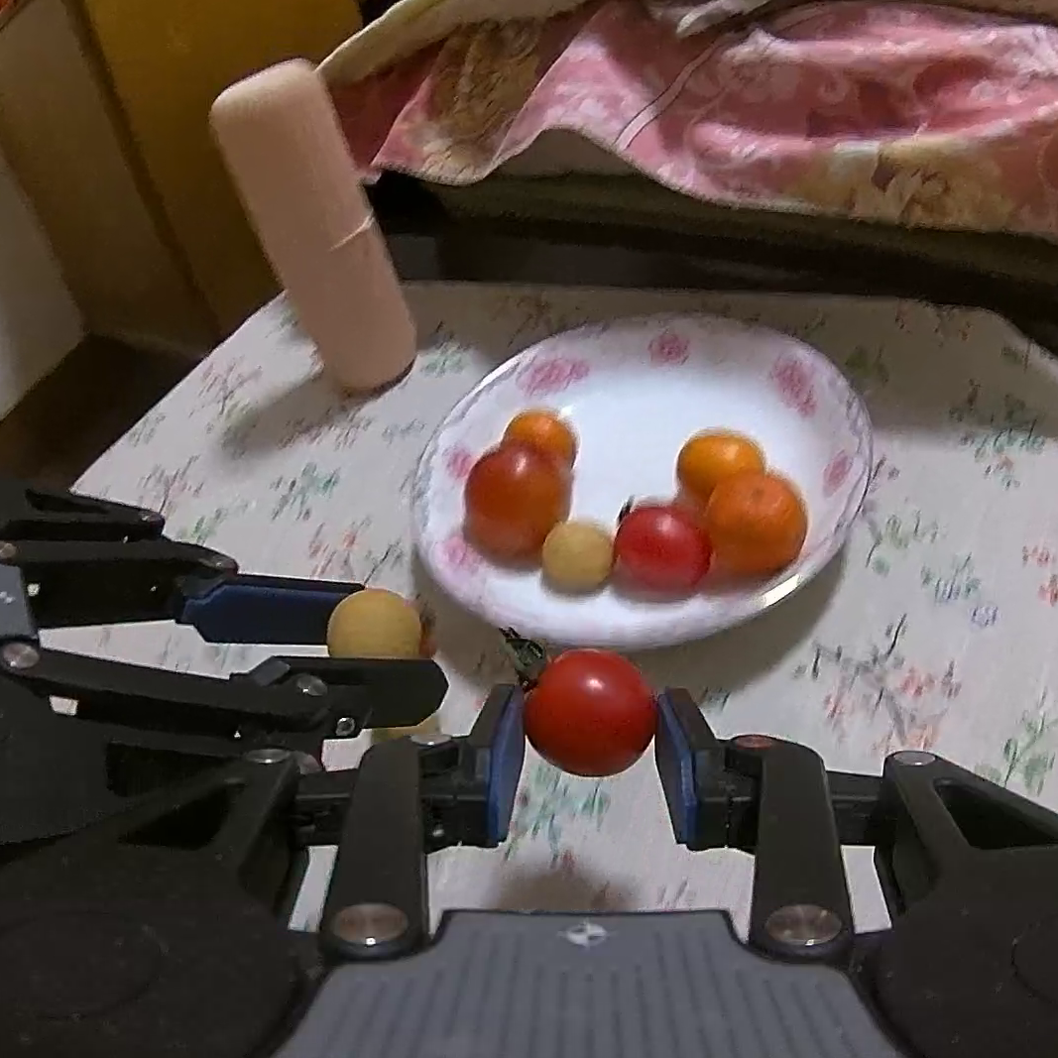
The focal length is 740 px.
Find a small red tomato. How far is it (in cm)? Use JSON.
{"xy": [591, 706], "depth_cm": 13.3}
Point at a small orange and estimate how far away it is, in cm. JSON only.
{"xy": [757, 523], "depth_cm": 24.1}
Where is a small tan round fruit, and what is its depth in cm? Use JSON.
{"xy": [575, 558], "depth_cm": 26.9}
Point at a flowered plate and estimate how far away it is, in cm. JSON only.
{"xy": [636, 389], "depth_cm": 34.3}
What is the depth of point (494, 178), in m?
0.397
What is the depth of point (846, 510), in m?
0.244
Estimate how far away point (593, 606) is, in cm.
27.0
